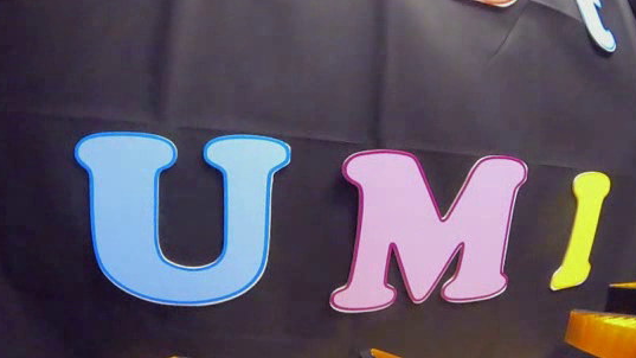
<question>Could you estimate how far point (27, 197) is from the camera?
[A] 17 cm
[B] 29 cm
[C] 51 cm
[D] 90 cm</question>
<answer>C</answer>
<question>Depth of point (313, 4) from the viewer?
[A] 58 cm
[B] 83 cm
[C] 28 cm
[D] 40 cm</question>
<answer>A</answer>
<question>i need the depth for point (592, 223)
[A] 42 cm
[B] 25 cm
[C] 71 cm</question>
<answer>C</answer>
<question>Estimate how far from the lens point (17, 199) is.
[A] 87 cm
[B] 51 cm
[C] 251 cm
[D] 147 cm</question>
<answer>B</answer>
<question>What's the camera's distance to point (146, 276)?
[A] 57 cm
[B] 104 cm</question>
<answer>A</answer>
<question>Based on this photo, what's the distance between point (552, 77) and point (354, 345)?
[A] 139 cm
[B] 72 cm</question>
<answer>B</answer>
